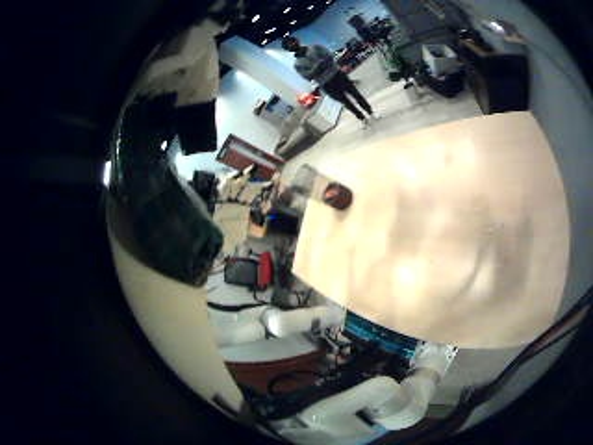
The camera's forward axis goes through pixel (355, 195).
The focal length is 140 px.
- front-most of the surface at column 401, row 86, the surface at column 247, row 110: The surface at column 401, row 86
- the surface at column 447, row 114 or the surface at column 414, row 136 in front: The surface at column 414, row 136
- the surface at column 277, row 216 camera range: 2.23 m
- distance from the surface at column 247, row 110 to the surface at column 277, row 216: 3.66 m
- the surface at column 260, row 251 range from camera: 2.14 m
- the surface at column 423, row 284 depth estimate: 0.34 m
